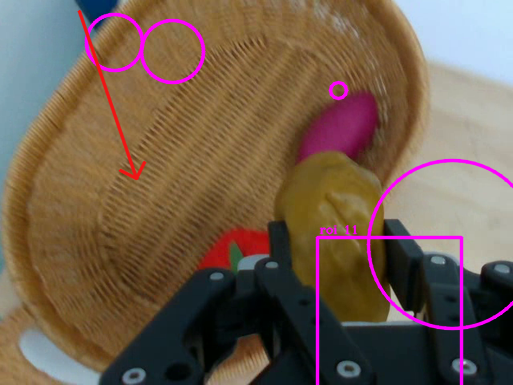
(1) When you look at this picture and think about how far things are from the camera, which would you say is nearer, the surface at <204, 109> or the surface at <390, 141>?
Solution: surface at <390, 141>
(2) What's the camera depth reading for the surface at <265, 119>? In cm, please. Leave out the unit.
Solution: 44.3
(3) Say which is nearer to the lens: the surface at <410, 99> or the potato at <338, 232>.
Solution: potato at <338, 232>
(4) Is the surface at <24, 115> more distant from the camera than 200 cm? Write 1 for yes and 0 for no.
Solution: 0
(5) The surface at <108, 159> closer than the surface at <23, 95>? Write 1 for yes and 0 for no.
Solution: 1
